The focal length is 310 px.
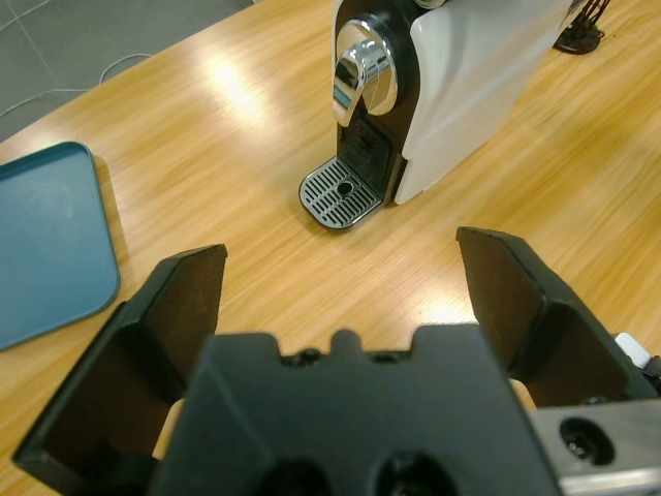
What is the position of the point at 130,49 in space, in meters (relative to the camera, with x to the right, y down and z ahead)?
(-0.974, -1.031, 1.417)

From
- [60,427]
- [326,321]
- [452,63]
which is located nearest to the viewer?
[60,427]

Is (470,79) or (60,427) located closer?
(60,427)

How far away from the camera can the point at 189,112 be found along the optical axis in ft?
1.394

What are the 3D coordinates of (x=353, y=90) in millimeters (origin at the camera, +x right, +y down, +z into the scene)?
(12, -130, 225)

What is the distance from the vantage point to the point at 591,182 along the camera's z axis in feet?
1.327

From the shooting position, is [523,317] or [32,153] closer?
[523,317]

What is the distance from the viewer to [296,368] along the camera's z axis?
0.177 feet

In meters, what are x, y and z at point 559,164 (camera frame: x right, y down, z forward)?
(0.300, -0.139, 0.412)

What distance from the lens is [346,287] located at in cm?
35.3

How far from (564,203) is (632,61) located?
0.331 metres

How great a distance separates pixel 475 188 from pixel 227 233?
31.9cm

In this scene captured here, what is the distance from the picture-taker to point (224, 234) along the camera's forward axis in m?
0.370

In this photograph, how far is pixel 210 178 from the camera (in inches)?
15.47

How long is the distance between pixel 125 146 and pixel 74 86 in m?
1.455

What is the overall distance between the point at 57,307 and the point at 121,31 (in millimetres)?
1793

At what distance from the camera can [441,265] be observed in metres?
0.364

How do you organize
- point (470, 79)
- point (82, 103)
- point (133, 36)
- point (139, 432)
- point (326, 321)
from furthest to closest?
point (133, 36) > point (82, 103) > point (326, 321) > point (470, 79) > point (139, 432)

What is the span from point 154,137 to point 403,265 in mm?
369

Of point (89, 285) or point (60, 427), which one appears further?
point (89, 285)

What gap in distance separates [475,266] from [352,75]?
179 millimetres

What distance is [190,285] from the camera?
98 mm

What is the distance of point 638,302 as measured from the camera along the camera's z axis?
35.6cm
